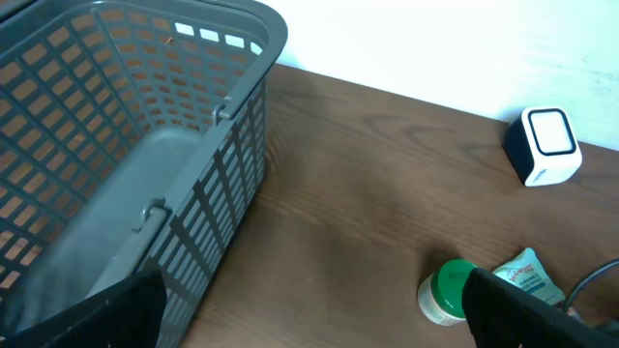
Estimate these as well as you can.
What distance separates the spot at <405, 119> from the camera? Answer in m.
0.637 m
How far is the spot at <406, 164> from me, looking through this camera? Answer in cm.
57.4 cm
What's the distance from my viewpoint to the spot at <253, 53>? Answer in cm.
37.2 cm
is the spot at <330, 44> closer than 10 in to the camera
No
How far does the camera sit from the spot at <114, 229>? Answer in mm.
463 mm
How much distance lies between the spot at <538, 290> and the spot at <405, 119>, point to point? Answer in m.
0.363 m
